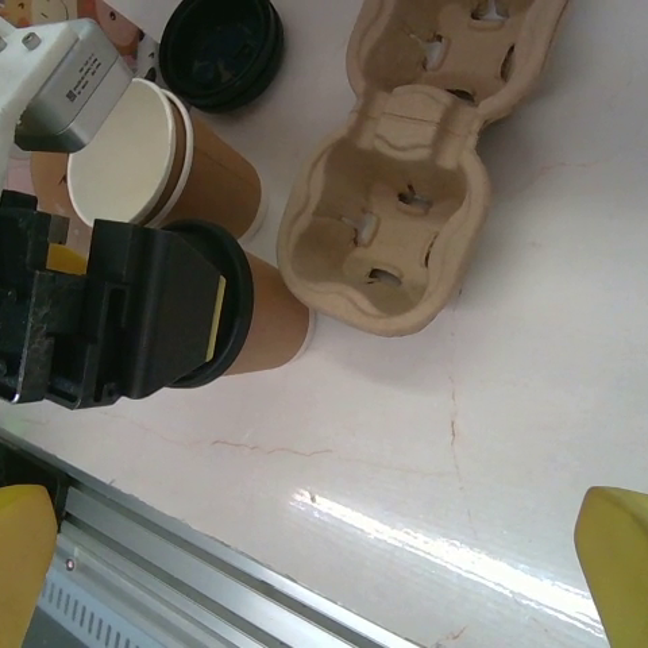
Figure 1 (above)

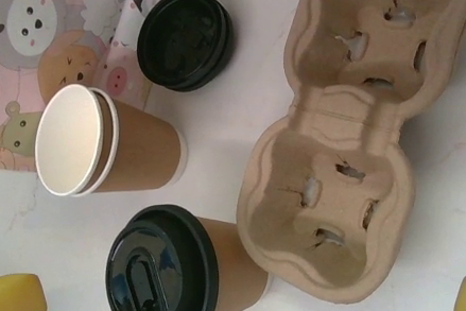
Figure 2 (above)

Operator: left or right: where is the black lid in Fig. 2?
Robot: left
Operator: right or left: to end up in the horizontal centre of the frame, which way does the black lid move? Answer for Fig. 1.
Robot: right
